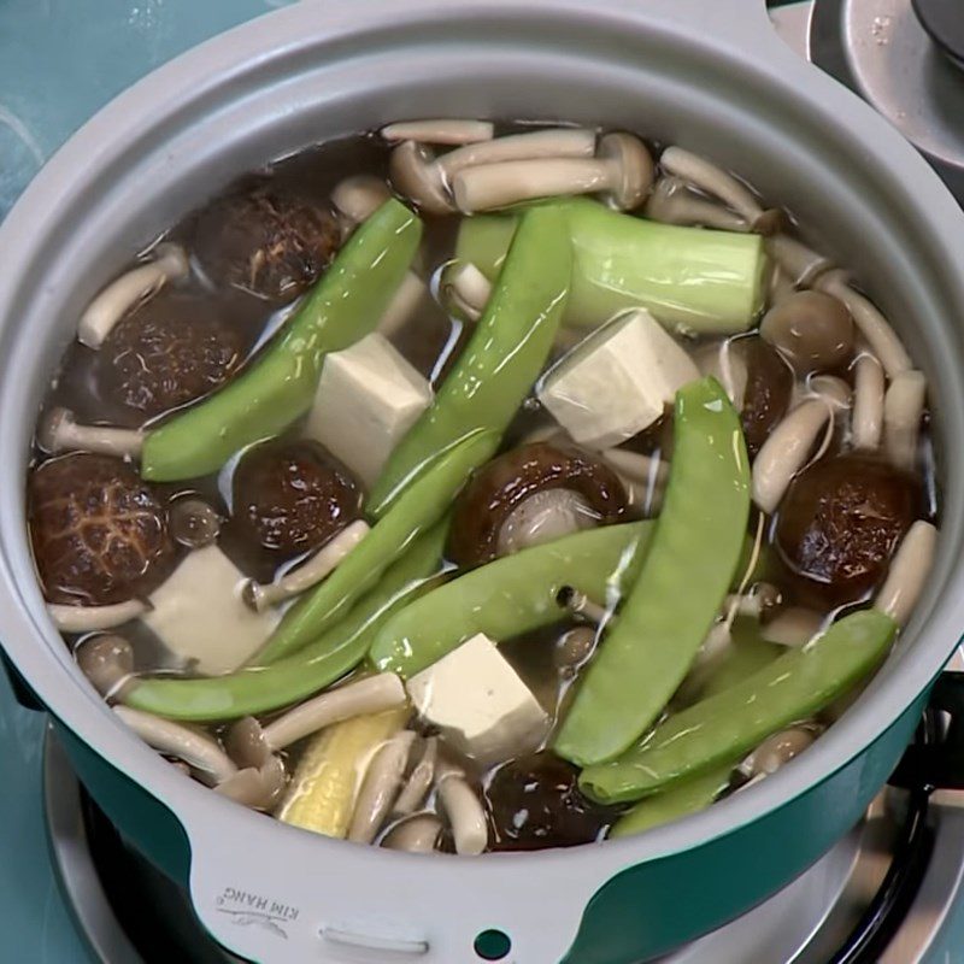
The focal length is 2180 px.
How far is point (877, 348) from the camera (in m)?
0.48
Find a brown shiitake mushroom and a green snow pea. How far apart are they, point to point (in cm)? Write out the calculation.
Brown shiitake mushroom: pixel (519, 494), depth ≈ 45.6 cm
Green snow pea: pixel (668, 585), depth ≈ 44.8 cm
Difference in the image plane ≈ 3.6 cm
Depth difference = 45.6 - 44.8 = 0.8 cm
Straight-line distance = √(difference in the image plane² + depth difference²) = √(3.6² + 0.8²) = 3.7 cm
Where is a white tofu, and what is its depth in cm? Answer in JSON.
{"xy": [616, 381], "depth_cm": 46.8}
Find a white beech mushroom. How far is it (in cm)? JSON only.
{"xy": [560, 177], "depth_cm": 49.9}
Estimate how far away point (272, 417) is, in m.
0.48
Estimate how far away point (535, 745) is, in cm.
44.3
